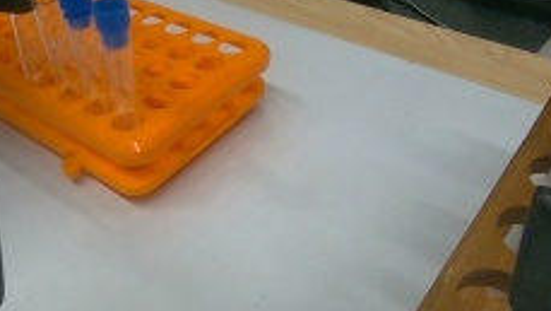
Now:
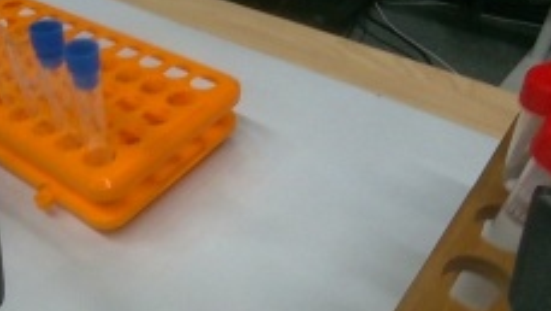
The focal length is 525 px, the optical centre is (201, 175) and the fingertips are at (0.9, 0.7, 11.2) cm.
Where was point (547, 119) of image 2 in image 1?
out of view
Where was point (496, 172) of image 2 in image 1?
[549, 124]
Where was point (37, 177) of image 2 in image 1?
[64, 145]
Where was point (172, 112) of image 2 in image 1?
[200, 77]
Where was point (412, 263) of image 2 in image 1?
[454, 229]
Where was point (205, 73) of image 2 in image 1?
[233, 39]
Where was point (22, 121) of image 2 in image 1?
[49, 89]
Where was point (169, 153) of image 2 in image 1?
[198, 118]
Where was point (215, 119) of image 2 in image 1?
[244, 85]
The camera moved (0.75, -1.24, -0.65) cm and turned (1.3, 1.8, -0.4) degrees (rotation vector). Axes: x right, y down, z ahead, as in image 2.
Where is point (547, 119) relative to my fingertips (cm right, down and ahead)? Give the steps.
Same point in image 1: out of view, so can't triangulate
Depth ≈ 15.5 cm
Right of the camera = (x - centre x) * depth / focal length = (547 - 201) * 15.5 / 525 = 10.2 cm
Down from the camera = (y - centre y) * depth / focal length = (119 - 175) * 15.5 / 525 = -1.7 cm
Offset = (right, down, depth) - fingertips = (10.2, -1.7, 15.5) - (0.9, 0.7, 11.2) = (9.3, -2.4, 4.3) cm
Between the fingers? no
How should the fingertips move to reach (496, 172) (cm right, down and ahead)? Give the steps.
Same point in image 1: (549, 124)
Lens distortion: small
With the camera's turn undone = (549, 124) rotated by (-1.3, -1.8, 0.4) degrees = (525, 139)
Disparity in y = 139 - 172 = -33 px
Pixels from centre = 139 - 175 = -36 px
Depth = (focal length * move down - pixels from centre * move ahead) / disparity = (525 * (-1.24) - (-36) * (-0.65)) / (-33) = (-651 - 23.4) / (-33) = -674.4 / (-33) = 20.4 cm
Right of the camera = (x - centre x) * depth / focal length = (496 - 201) * 20.4 / 525 = 11.5 cm
Down from the camera = (y - centre y) * depth / focal length = (172 - 175) * 20.4 / 525 = -0.1 cm
Offset = (right, down, depth) - fingertips = (11.5, -0.1, 20.4) - (0.9, 0.7, 11.2) = (10.6, -0.8, 9.2) cm
Between the fingers? no
